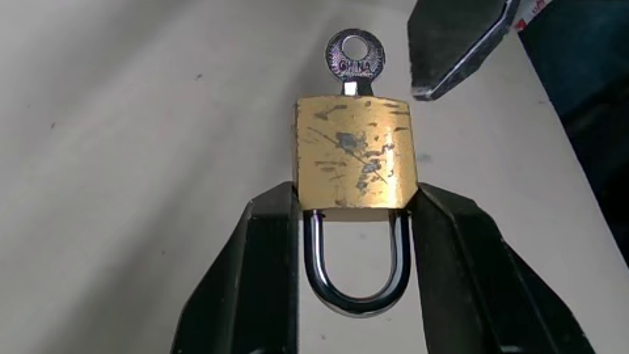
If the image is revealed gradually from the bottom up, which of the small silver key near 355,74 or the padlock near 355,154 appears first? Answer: The padlock.
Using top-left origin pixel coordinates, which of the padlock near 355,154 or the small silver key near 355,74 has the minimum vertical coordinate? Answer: The small silver key.
